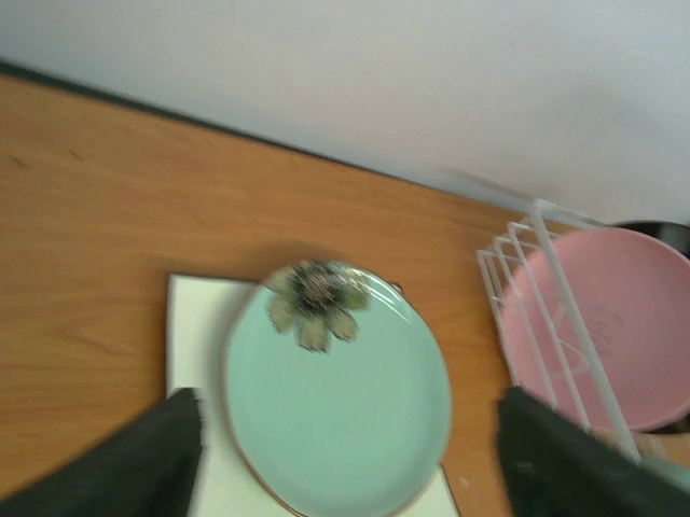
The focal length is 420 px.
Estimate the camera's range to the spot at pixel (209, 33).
13.7 in.
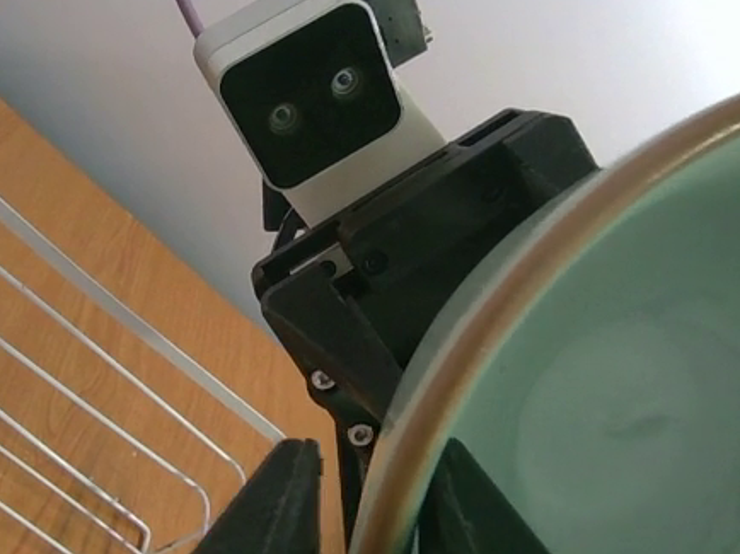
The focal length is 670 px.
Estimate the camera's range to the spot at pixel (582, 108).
28.7 in.
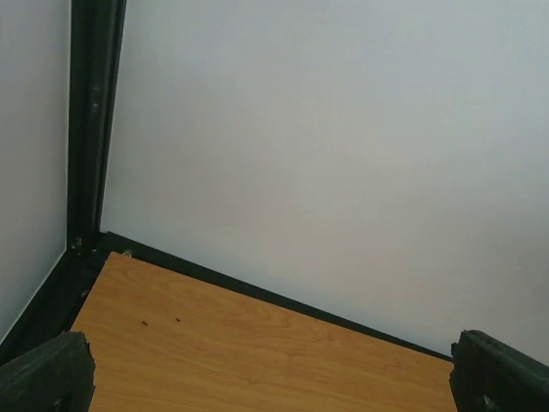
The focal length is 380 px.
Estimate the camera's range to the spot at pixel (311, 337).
19.0 in.
